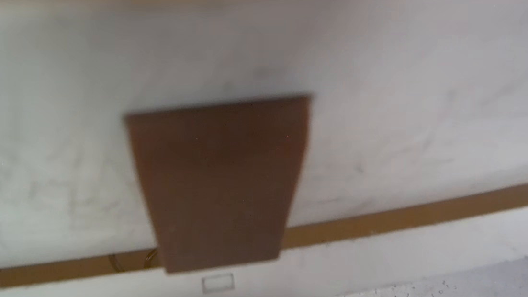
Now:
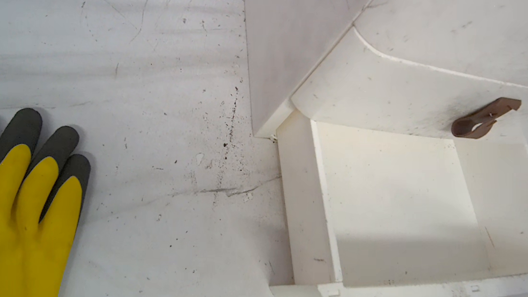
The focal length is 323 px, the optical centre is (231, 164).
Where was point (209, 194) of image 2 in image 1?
out of view
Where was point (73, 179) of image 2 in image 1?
out of view
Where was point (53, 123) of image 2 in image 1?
out of view
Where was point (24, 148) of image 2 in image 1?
out of view
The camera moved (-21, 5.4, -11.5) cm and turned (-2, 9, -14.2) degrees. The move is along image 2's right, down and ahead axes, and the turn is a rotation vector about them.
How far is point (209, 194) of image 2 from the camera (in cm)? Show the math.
Same point in image 1: out of view, so can't triangulate
Estimated depth ≈ 28.6 cm
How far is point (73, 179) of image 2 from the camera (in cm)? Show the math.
Same point in image 1: out of view, so can't triangulate
Estimated depth ≈ 23.7 cm
